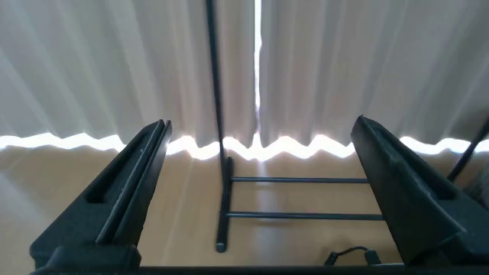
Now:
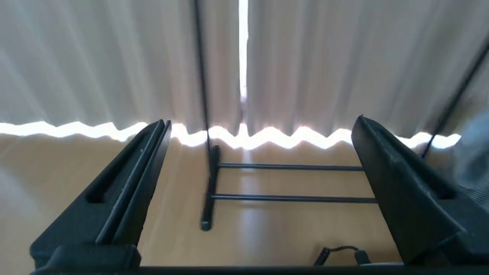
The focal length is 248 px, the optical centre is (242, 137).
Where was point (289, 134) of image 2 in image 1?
[306, 144]
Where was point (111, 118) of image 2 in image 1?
[117, 129]
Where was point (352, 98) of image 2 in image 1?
[374, 104]
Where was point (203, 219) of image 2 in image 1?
[218, 240]
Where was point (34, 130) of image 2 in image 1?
[42, 142]
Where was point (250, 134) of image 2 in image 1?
[264, 145]
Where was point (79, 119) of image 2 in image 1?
[85, 130]
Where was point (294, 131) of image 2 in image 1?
[311, 140]
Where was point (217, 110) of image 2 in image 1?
[229, 119]
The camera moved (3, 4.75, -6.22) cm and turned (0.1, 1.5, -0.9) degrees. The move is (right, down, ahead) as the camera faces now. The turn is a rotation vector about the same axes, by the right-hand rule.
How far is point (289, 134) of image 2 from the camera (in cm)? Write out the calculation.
In image 1: (306, 144)
Lens distortion: small
With the camera's turn undone = (306, 144) rotated by (-0.1, -1.5, 0.9) degrees = (299, 145)
Shift in y = 145 - 134 = 11 px
Pixels from centre = 145 - 137 = 8 px
Depth = (focal length * move down - pixels from centre * move ahead) / shift = (248 * 4.75 - 8 * (-6.22)) / 11 = (1178 - (-49.76)) / 11 = 1227.76 / 11 = 111.6 cm
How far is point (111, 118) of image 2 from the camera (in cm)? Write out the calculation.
In image 1: (117, 129)
Lens distortion: small
With the camera's turn undone = (117, 129) rotated by (-0.1, -1.5, 0.9) degrees = (109, 127)
Shift in y = 127 - 118 = 9 px, too small to triangulate
Depth ≈ 114.7 cm
